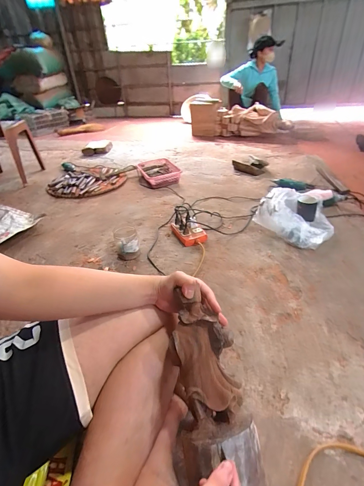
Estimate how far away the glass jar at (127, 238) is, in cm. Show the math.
Opposite edges: (126, 226), (126, 253)
Real size ≈ 10.7 cm
Apparent size = 253 − 226 = 27 px
Focal length ≈ 260 px
Depth = focal length × real size / apparent size = 260 × 10.7 / 27 = 103.0 cm
